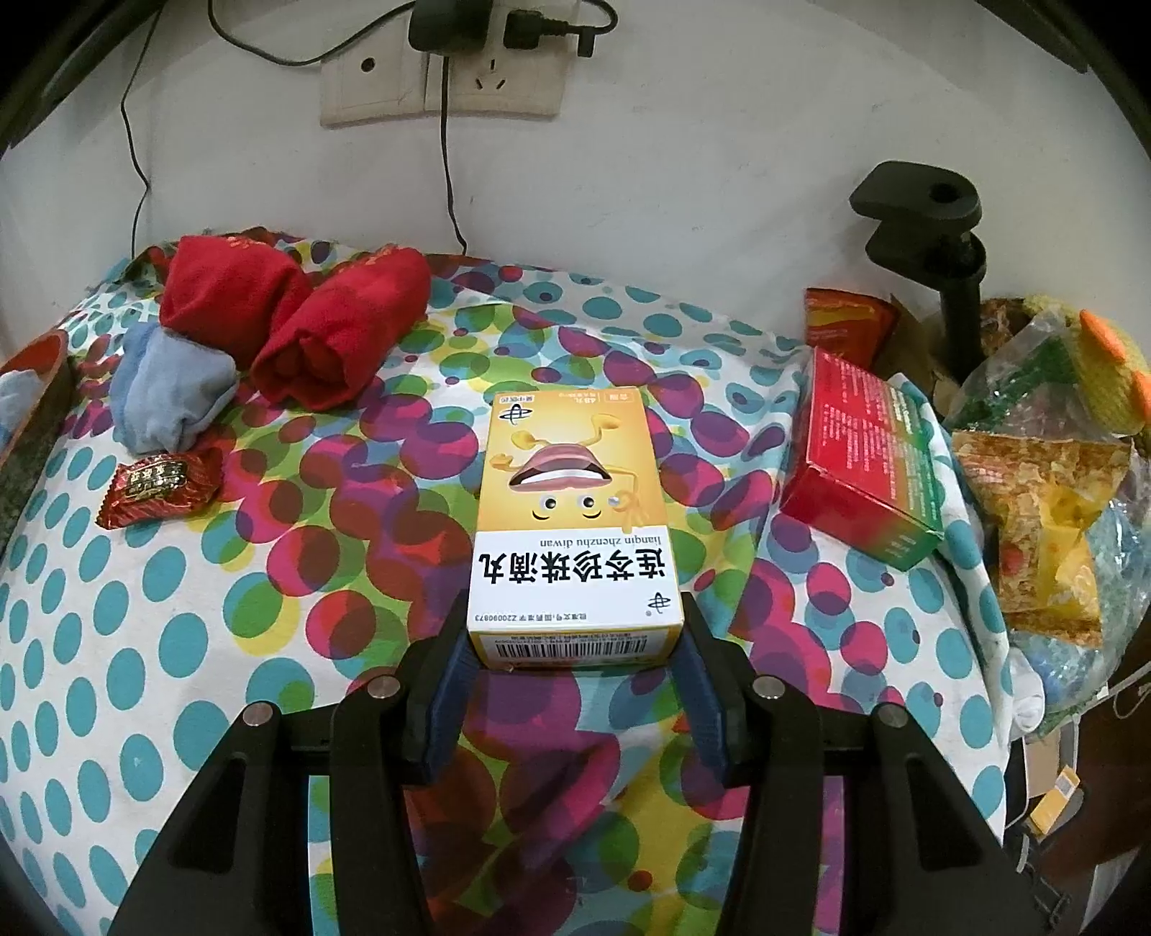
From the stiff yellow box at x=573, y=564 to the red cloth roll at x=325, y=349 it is 13.0 centimetres.
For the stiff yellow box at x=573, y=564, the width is 4.9 centimetres.
